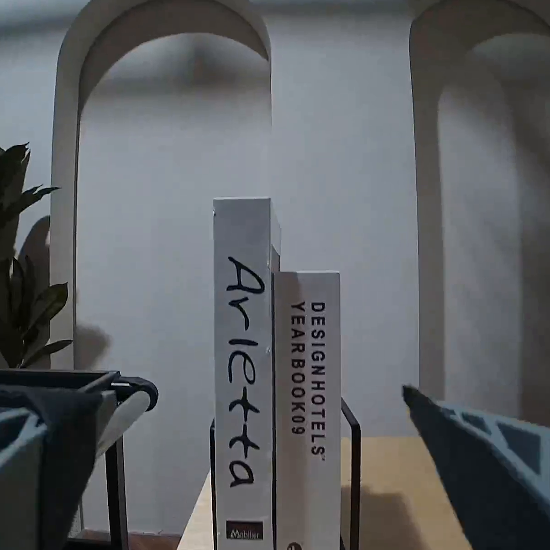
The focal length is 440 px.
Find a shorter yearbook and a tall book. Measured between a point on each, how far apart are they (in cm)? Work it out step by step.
Shorter yearbook: pixel (309, 417), depth ≈ 31.0 cm
Tall book: pixel (242, 380), depth ≈ 30.2 cm
Difference in the image plane ≈ 5.4 cm
Depth difference = 31.0 - 30.2 = 0.8 cm
Distance = √(difference in the image plane² + depth difference²) = √(5.4² + 0.8²) = 5.5 cm
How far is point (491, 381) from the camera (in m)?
1.643
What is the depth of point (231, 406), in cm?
30.2
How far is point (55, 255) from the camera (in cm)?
158.4
